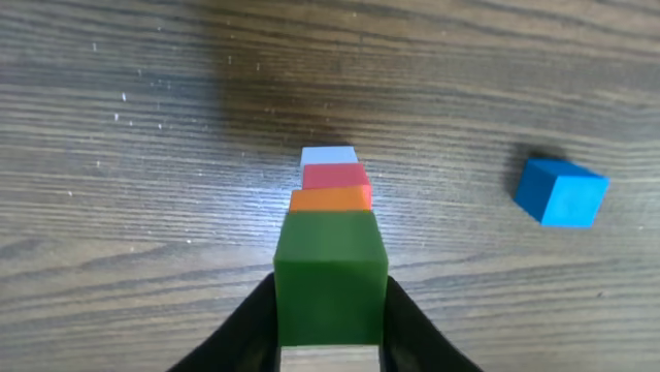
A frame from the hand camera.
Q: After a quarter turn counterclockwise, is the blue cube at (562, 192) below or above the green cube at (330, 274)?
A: Above
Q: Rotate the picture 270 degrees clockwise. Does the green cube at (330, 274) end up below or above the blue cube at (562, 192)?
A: Below
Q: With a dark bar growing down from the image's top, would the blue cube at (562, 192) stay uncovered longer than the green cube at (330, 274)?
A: No
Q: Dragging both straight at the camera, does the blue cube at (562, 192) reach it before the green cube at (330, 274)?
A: No
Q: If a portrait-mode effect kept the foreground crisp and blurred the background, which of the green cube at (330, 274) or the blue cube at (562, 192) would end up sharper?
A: The green cube
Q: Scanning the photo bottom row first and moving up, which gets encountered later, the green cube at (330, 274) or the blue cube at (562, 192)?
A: The blue cube
